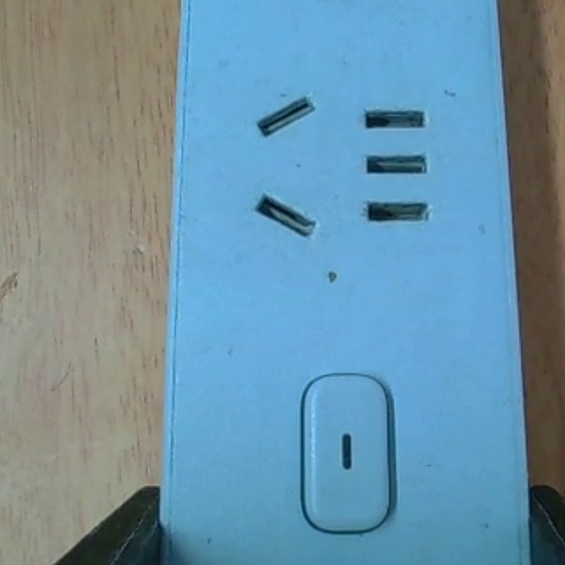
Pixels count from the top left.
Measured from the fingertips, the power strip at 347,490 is 2 cm away.
